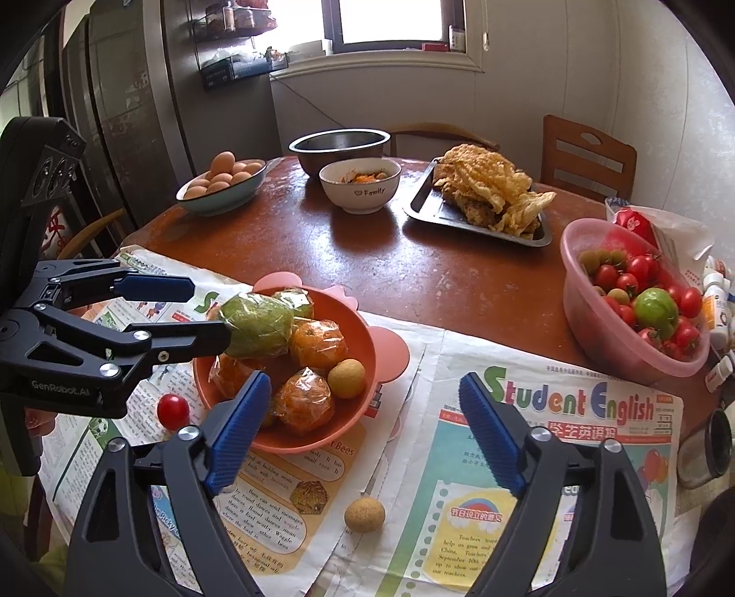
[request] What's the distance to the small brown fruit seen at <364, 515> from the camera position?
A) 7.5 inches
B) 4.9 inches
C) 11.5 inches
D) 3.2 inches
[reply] B)
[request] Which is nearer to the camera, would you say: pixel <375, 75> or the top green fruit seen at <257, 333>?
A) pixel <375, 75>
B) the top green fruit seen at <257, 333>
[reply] B)
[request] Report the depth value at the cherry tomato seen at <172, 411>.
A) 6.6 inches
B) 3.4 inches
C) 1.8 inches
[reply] A)
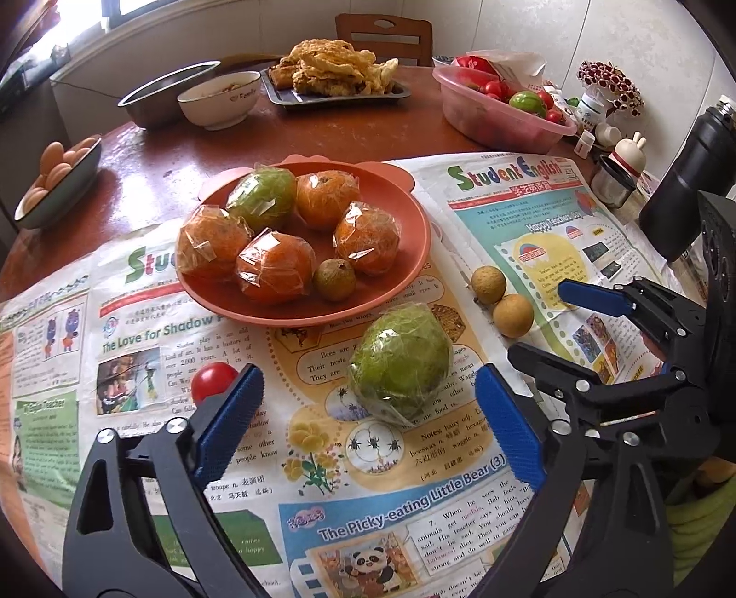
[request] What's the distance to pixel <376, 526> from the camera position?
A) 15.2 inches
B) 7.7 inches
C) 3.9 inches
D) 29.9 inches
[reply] C)
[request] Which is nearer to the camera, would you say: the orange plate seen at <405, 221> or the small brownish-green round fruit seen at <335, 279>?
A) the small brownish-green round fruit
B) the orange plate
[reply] A)
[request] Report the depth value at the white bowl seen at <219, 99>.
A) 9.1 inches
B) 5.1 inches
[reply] A)
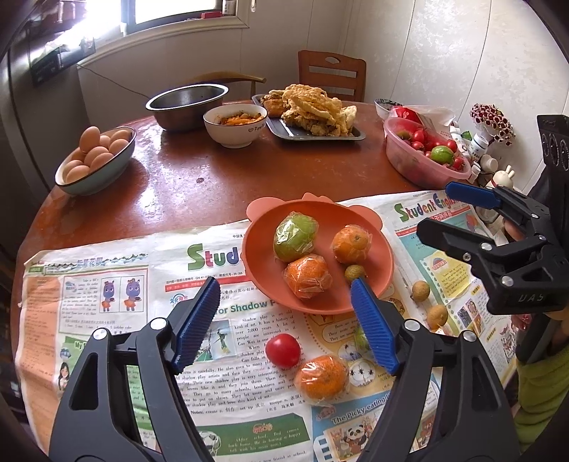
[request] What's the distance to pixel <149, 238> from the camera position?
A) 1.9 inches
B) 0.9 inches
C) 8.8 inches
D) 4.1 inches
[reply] C)
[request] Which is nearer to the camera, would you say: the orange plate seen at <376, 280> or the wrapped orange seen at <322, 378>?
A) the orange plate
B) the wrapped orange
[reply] B)
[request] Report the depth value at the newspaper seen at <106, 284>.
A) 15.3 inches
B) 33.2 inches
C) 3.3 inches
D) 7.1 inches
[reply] D)
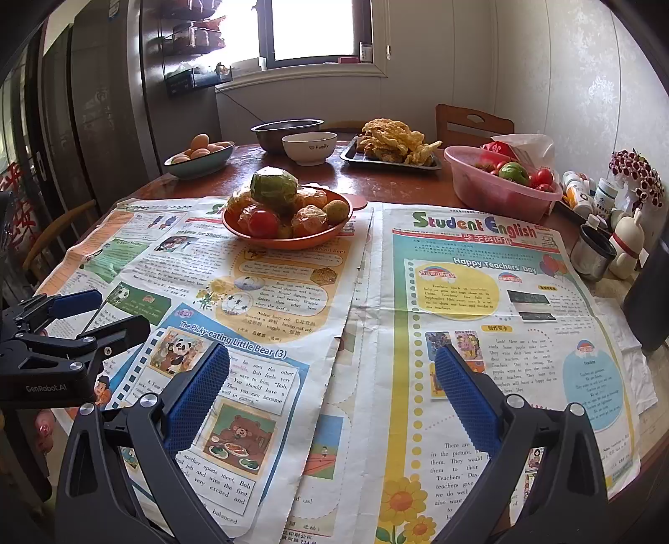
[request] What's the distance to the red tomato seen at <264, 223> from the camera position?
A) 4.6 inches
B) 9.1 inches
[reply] B)
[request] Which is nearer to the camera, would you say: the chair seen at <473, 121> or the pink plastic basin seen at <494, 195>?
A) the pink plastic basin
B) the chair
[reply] A)
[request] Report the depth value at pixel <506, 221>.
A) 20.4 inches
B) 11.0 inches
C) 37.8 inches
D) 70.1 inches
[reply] B)
